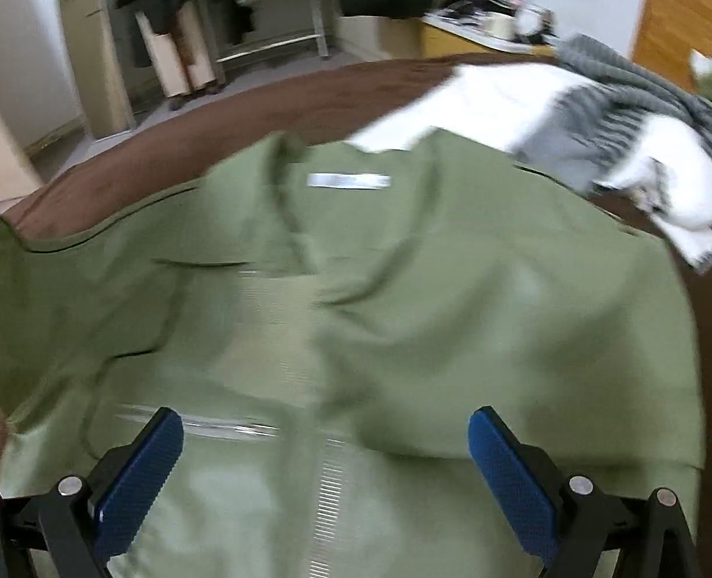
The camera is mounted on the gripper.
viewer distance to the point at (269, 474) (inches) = 7
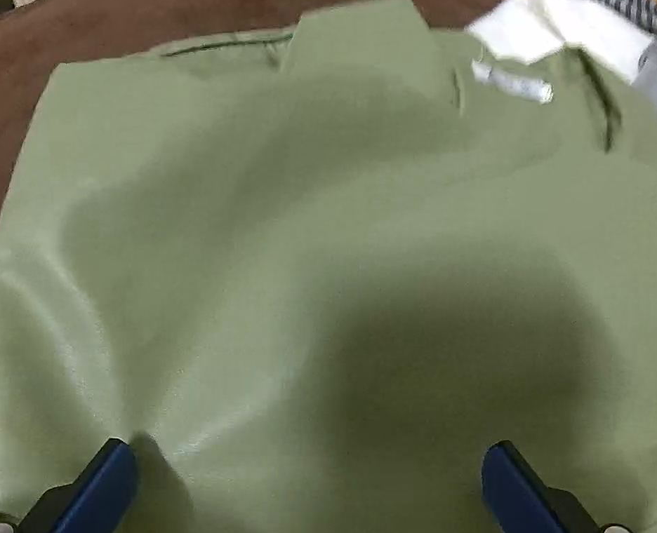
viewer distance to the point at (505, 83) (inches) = 9
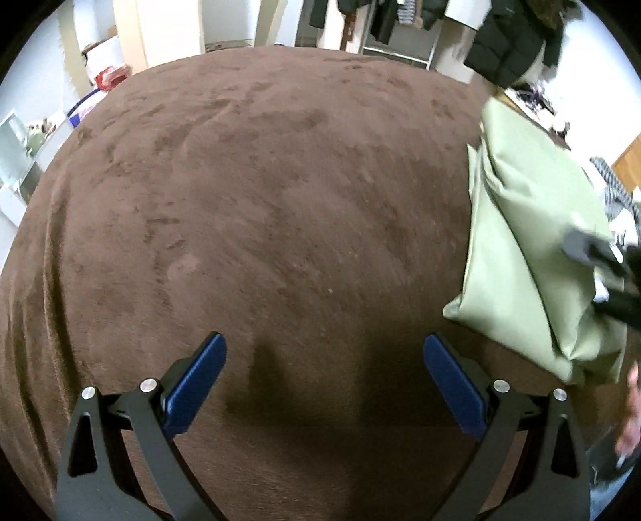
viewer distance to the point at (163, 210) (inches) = 7
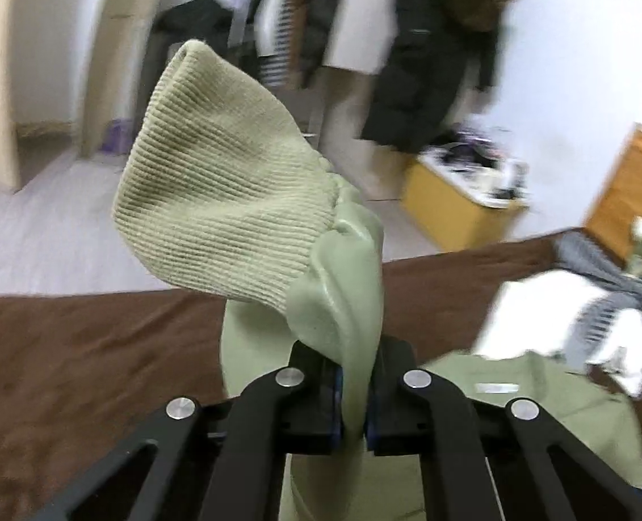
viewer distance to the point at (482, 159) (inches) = 56
